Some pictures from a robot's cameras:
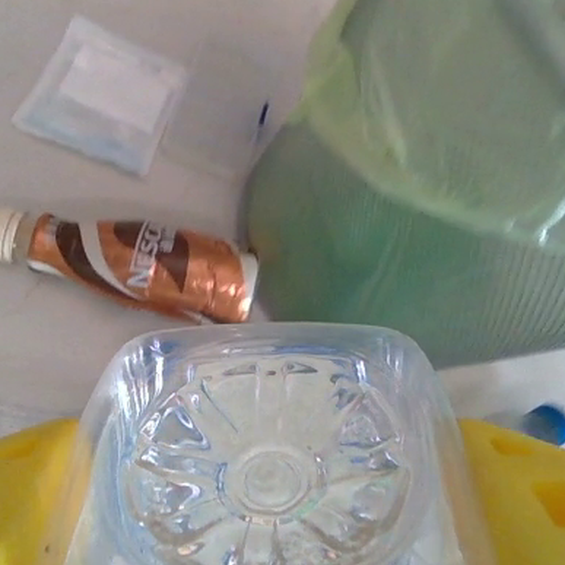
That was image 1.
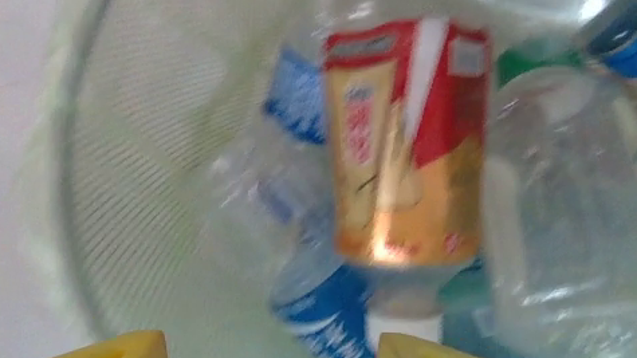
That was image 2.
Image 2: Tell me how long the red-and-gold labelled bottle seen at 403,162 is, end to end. Roughly 0.090 meters
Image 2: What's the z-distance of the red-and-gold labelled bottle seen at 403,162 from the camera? Roughly 0.191 meters
